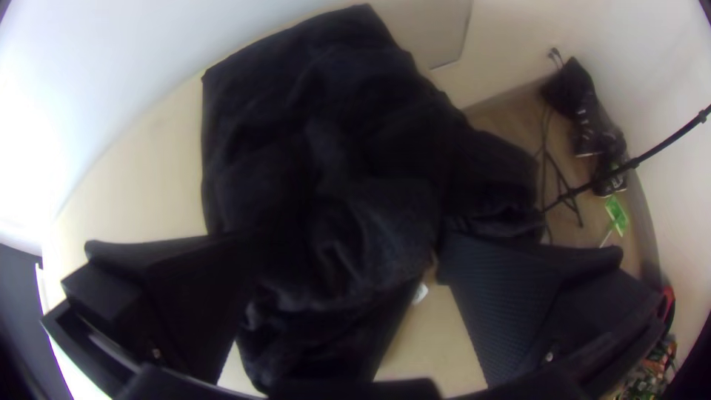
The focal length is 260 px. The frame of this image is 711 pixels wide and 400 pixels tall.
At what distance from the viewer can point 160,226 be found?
0.673ft

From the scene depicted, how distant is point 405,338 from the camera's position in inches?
5.83

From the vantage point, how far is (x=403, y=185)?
0.108 meters

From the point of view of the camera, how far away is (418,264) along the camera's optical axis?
9.9cm

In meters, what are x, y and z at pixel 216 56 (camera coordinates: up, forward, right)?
(0.196, 0.361, -0.242)

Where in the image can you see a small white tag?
(421, 294)

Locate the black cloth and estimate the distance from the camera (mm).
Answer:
(318, 147), 132 mm

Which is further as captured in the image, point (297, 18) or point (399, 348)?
point (297, 18)

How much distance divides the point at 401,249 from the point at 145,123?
0.364 metres

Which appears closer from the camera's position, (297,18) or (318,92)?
(318,92)

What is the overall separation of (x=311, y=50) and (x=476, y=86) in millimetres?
773

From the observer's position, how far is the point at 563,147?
0.911 meters

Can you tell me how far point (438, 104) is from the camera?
13.6 centimetres

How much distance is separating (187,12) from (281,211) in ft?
1.206

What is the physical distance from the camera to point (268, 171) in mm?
125

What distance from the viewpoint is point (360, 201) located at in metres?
0.107

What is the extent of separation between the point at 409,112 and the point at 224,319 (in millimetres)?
129

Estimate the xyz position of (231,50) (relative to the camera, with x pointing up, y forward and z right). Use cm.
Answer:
(20.6, 36.5, -21.5)
